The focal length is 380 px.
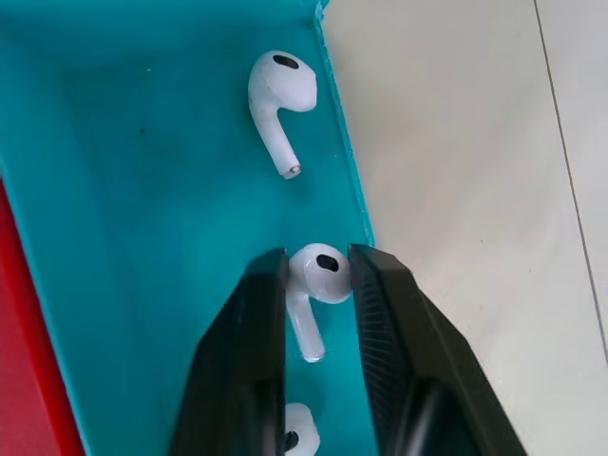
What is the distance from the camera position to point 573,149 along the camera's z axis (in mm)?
167

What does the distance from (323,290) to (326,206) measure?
0.179 feet

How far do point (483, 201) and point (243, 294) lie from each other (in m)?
0.130

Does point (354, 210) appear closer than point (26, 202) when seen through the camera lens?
No

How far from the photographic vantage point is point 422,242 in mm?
158

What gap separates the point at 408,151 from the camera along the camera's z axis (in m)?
0.154

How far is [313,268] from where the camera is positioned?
0.096 m

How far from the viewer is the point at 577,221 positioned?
169mm

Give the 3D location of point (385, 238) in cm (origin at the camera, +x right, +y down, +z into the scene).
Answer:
(3.6, 0.5, 15.4)

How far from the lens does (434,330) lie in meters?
0.065

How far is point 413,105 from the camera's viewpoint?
0.154 m

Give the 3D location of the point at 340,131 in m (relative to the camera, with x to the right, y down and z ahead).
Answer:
(0.016, -0.037, 0.145)

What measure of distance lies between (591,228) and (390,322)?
158mm

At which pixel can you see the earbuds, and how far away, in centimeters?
[317, 273], 9.6 centimeters

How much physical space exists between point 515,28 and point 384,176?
0.293 ft

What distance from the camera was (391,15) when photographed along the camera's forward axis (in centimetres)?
15.0
